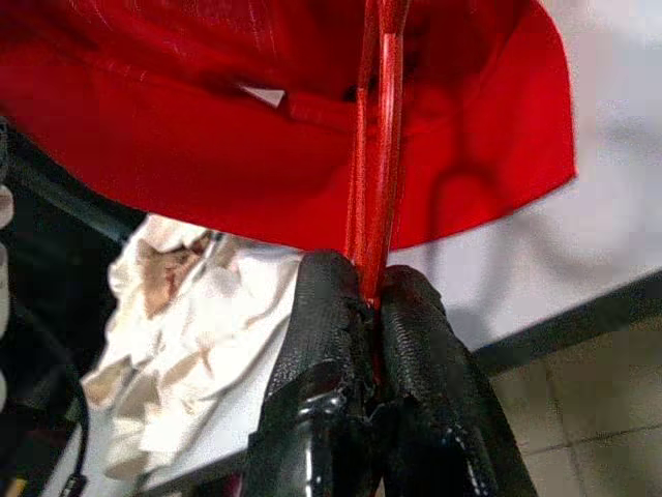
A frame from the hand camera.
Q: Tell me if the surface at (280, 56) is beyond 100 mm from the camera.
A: Yes
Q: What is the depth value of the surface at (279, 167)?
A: 235 mm
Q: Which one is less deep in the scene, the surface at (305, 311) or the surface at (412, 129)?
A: The surface at (305, 311)
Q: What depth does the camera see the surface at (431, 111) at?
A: 217 mm
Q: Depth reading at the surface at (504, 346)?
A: 135 mm
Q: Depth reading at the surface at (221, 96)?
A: 221 mm
